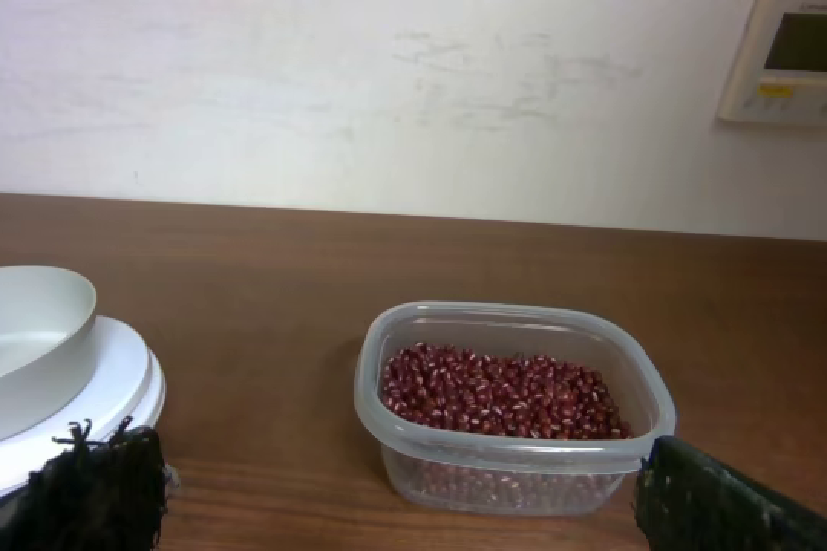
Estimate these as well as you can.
Relative to the gripper, is the round white bowl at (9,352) on the left? yep
Tell me whether the jaws would still fall short of the round white bowl once pushed 0.33 meters along their axis. nope
